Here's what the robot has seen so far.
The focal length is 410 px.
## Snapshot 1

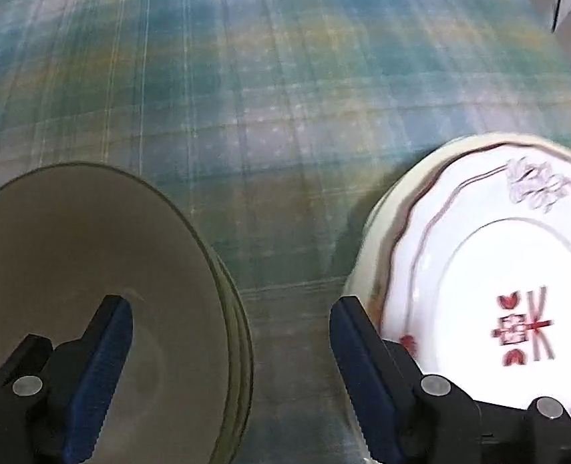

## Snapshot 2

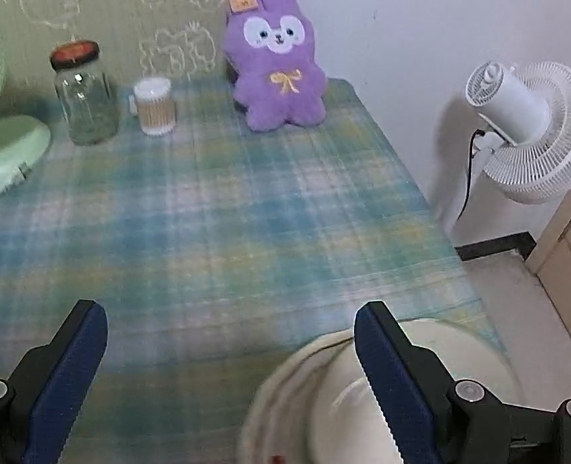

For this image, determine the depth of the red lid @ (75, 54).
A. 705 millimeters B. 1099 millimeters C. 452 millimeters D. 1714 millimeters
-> C. 452 millimeters
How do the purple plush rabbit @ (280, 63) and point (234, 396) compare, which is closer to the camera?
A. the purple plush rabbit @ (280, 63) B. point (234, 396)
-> B. point (234, 396)
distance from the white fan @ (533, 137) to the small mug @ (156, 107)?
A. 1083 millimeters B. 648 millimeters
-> B. 648 millimeters
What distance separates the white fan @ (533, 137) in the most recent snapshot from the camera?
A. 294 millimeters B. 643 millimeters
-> B. 643 millimeters
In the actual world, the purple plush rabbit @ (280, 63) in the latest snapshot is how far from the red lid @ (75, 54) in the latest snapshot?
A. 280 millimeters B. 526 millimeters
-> A. 280 millimeters
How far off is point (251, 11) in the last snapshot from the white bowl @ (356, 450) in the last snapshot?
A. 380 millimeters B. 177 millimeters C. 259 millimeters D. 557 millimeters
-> D. 557 millimeters
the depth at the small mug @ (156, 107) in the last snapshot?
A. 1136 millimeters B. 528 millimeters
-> B. 528 millimeters
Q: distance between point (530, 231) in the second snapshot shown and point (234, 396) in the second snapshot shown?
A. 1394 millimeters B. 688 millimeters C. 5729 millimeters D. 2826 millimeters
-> A. 1394 millimeters
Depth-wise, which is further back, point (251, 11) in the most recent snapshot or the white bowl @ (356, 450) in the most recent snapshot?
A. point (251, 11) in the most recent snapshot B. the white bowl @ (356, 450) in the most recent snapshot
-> A. point (251, 11) in the most recent snapshot
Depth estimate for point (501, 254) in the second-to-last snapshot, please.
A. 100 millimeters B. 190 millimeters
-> B. 190 millimeters
